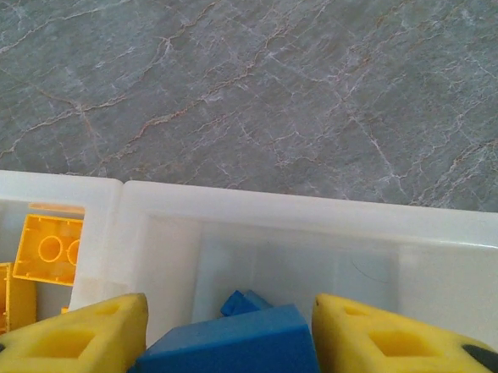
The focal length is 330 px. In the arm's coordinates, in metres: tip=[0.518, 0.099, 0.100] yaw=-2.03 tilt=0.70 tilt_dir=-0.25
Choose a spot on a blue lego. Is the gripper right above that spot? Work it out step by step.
Blue lego: pixel (240, 358)
Spot straight below the gripper: (231, 310)
Gap right in the picture: about 0.005 m
Gap up in the picture: about -0.008 m
Picture right, in the arm's axes = (cos(yaw), sin(yaw)) = (cos(-2.03), sin(-2.03)) = (-0.443, -0.896)
Picture up, in the arm's axes = (-sin(yaw), cos(yaw)) = (0.896, -0.443)
Move = gap right * picture right + gap up * picture up = 0.005 * (-0.443, -0.896) + (-0.008) * (0.896, -0.443) = (-0.009, -0.001) m
Target = tip + move = (0.518, 0.099) + (-0.009, -0.001) = (0.509, 0.098) m
Length of the move = sqrt((-0.009)^2 + (-0.001)^2) = 0.009 m
Lined up (within 0.02 m)? 0.009 < 0.02, so yes
